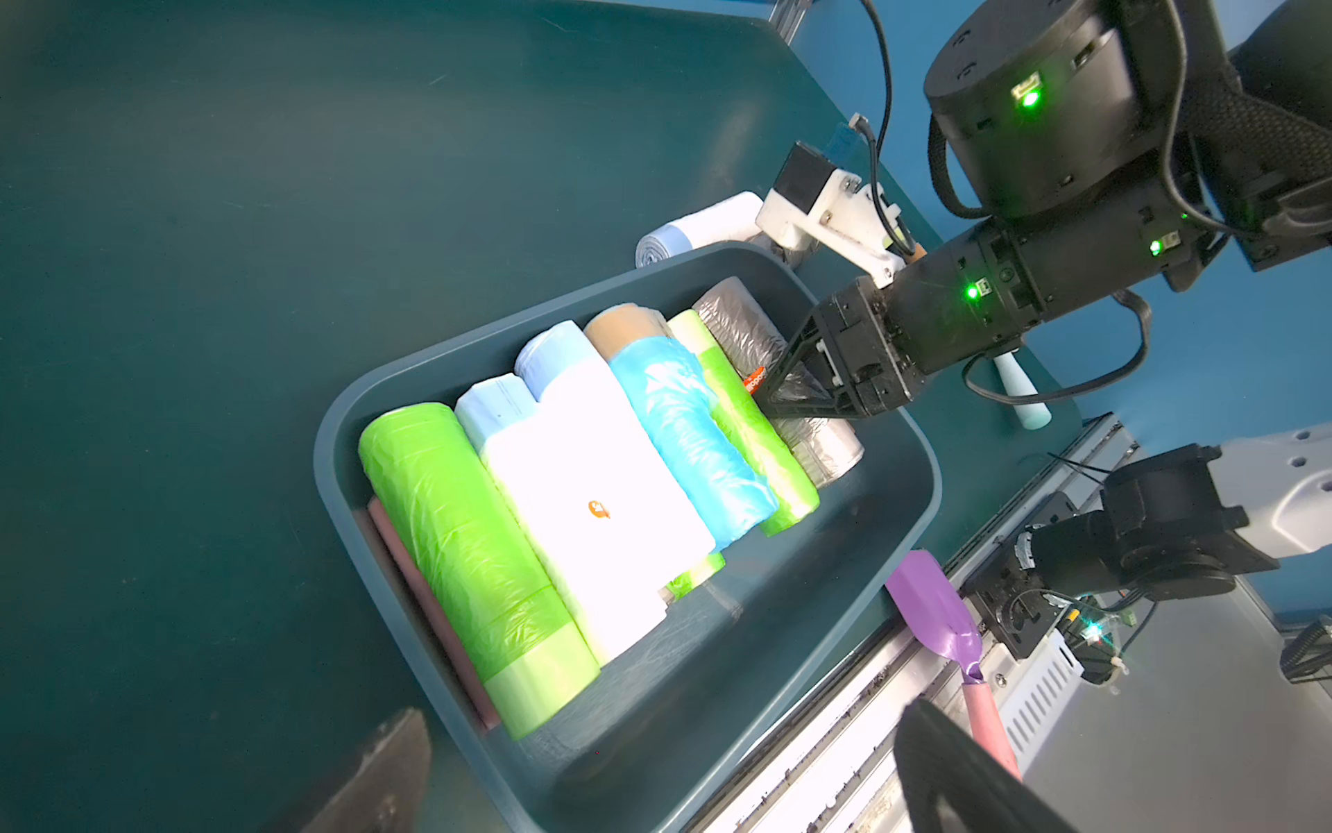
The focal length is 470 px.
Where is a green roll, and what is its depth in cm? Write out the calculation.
Position in the image: (455, 525)
Opposite edges: (393, 411), (559, 709)
Size in pixels = √((559 − 393)² + (709 − 411)²) = 341 px
True size ≈ 14.2 cm
Distance from the camera = focal length × true size ÷ size in pixels = 470 × 14.2 ÷ 341 = 19.6 cm
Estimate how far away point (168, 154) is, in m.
0.311
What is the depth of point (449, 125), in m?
0.403
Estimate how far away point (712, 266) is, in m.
0.366
